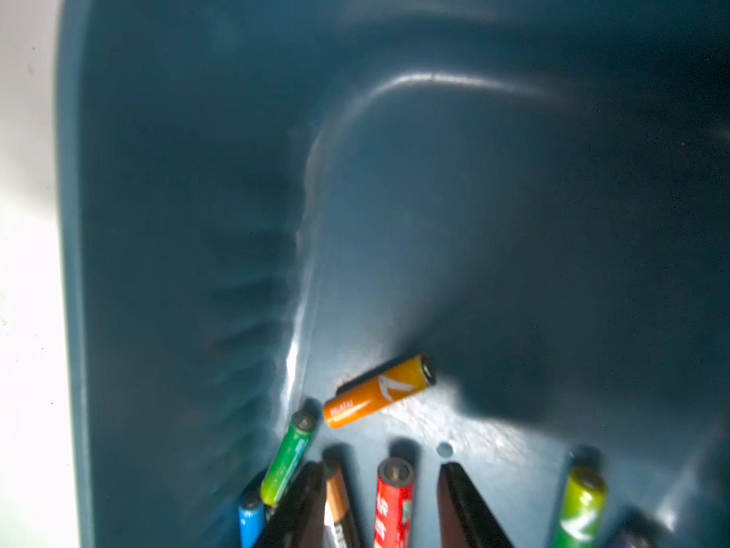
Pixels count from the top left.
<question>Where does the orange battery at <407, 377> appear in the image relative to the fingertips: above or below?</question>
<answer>Above</answer>
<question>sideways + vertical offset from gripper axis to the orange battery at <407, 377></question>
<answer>Right by 1.1 centimetres / up by 1.7 centimetres</answer>
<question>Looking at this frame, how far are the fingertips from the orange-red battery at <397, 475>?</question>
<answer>2.7 centimetres</answer>
